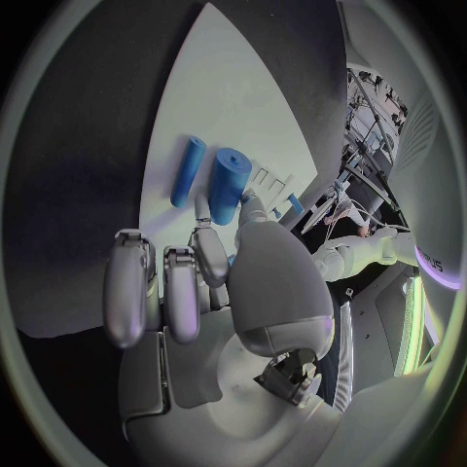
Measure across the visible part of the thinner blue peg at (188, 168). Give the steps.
Actual size ≈ 4.9 cm
Opposite edges: (175, 206), (199, 139)
Size in pixels = √((199 − 175)² + (206 − 139)²) = 71 px
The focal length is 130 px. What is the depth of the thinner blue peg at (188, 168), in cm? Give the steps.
Depth = focal length × actual size / size in pixels = 130 × 4.9 / 71 = 9.0 cm
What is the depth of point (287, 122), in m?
0.13
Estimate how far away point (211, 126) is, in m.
0.09
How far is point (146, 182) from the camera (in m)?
0.09
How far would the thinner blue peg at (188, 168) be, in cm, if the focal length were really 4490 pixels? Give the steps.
Depth = focal length × actual size / size in pixels = 4490 × 4.9 / 71 = 309.9 cm
